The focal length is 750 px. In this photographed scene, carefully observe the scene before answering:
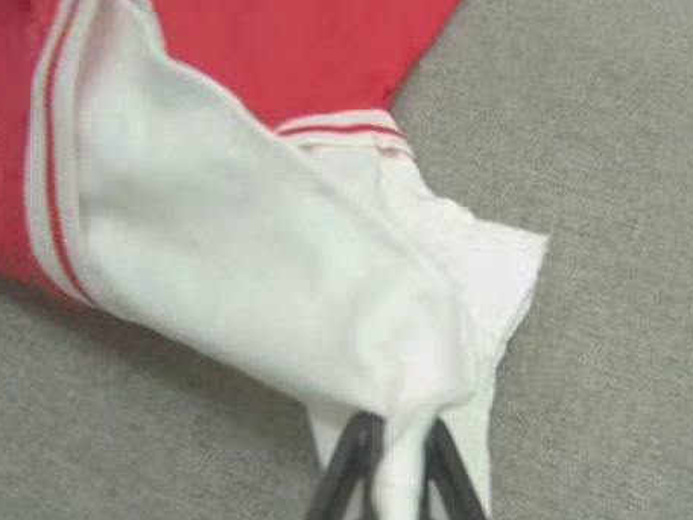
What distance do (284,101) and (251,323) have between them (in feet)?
0.390

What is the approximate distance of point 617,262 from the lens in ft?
0.638

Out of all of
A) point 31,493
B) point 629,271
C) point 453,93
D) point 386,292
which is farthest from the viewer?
point 453,93

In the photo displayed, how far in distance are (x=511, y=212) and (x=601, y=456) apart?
0.242ft

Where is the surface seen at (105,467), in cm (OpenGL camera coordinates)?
(-5.3, -4.6, -16.2)

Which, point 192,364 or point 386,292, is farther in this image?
point 192,364

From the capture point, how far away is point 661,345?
178mm

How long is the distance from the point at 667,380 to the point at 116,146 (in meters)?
0.131

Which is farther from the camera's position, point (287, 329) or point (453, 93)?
point (453, 93)

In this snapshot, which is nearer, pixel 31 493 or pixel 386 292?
pixel 386 292

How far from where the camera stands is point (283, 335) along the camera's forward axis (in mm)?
116

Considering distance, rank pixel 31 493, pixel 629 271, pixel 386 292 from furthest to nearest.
pixel 629 271
pixel 31 493
pixel 386 292

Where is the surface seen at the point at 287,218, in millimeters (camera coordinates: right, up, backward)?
(-9, 6, -119)

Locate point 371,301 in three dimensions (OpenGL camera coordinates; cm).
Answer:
(0.4, -0.7, -11.4)

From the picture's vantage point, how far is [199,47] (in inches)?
9.35

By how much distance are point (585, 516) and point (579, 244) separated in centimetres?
7.6

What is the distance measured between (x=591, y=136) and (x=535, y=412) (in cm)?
9.8

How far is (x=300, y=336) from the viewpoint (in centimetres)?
11.5

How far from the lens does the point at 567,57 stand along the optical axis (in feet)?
0.832

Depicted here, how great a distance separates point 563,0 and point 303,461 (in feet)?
0.656

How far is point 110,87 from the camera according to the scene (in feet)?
0.432

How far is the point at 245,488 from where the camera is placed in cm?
15.7

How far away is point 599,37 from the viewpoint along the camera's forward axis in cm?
26.3
